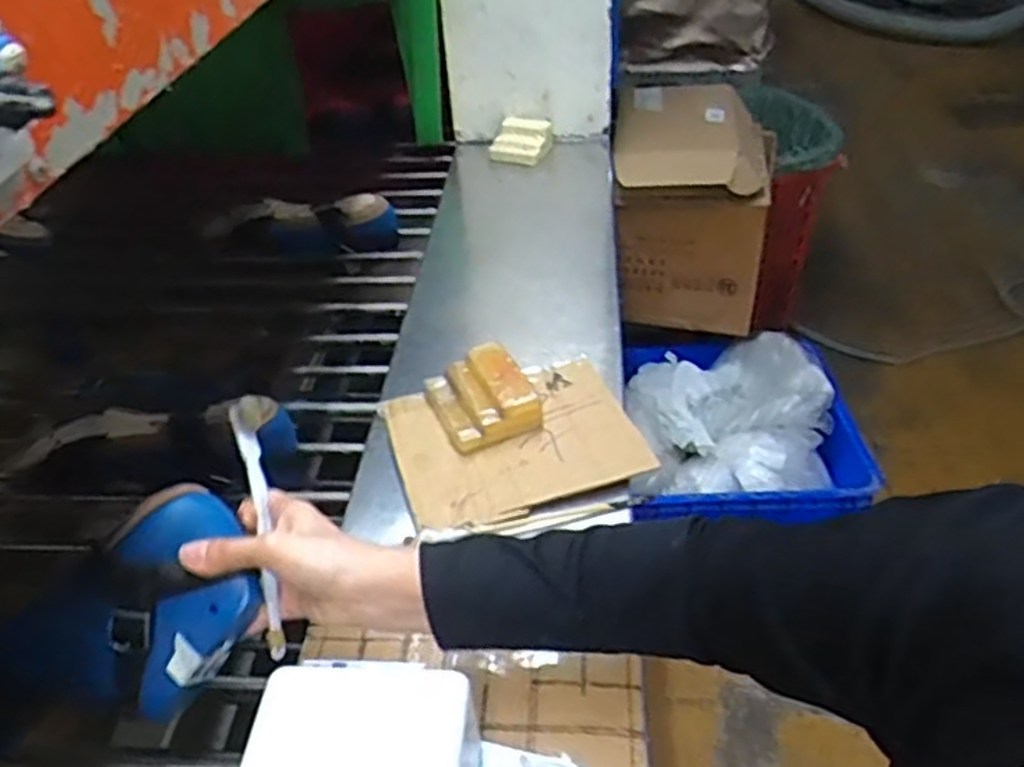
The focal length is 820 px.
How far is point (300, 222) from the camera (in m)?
1.08
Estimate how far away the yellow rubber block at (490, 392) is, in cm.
74.5
